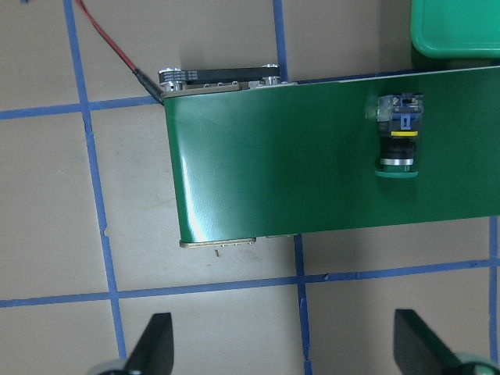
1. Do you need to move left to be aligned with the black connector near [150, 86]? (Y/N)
Y.
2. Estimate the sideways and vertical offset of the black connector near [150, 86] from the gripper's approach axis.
It's 132 millimetres left and 146 millimetres up in the gripper's frame.
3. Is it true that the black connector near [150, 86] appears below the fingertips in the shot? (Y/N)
N.
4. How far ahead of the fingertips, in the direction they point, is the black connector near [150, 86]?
About 277 millimetres, forward only.
